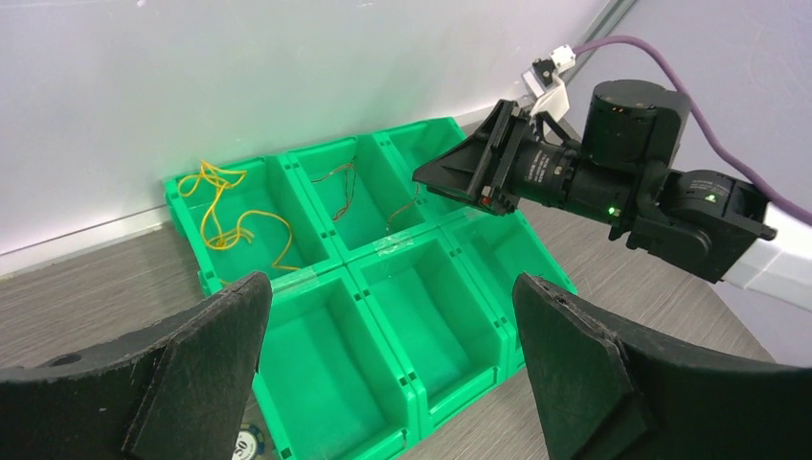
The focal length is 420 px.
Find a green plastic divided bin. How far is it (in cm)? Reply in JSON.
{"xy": [333, 393], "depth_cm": 42.2}
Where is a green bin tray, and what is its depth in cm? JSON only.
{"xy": [497, 244], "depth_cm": 56.7}
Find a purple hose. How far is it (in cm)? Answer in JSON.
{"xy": [787, 206], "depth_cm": 31.4}
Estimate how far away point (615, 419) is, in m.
0.08
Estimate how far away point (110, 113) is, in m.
0.34
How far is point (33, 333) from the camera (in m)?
0.37
